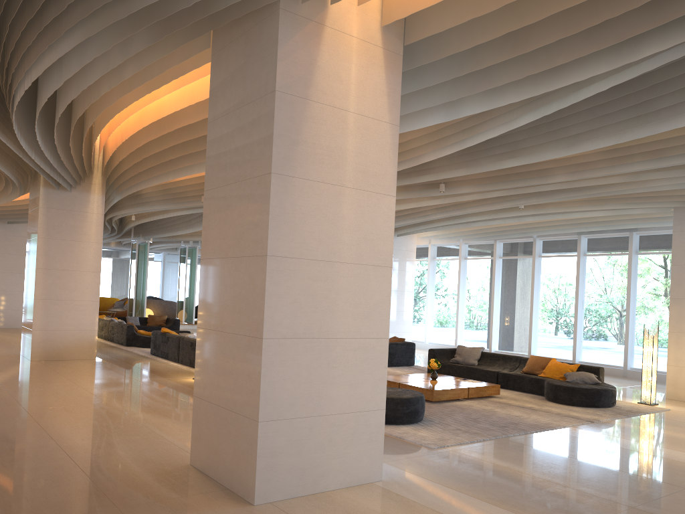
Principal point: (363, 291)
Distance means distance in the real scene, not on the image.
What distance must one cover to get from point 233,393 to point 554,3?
386 cm

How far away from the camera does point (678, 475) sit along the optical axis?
5.85m

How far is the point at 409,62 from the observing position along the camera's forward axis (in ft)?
18.2

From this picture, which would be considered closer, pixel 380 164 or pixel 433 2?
pixel 433 2

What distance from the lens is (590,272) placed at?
1533cm

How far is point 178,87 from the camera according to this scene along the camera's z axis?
23.4ft

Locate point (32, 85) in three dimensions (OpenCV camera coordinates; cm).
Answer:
(-495, -308, 888)

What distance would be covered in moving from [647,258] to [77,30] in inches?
518

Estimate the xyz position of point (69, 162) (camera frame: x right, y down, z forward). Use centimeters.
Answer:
(-539, -237, 1090)

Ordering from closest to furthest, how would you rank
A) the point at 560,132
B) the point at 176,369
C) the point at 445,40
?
the point at 445,40 < the point at 560,132 < the point at 176,369

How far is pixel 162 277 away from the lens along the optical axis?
1210 inches

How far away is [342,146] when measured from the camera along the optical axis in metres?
4.87

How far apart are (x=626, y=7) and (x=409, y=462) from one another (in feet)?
14.0

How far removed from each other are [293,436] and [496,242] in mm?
13885

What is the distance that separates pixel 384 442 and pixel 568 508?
237cm

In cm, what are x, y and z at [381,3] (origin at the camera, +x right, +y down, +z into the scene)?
(16, -247, 509)

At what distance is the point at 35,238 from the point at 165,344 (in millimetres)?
3421

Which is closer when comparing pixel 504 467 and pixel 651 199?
pixel 504 467

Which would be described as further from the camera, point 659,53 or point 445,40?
point 445,40

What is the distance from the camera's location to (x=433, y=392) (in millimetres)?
9172

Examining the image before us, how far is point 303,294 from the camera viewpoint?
4.66 metres

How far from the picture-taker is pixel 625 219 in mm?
13512

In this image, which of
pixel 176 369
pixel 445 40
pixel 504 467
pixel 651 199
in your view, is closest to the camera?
pixel 445 40
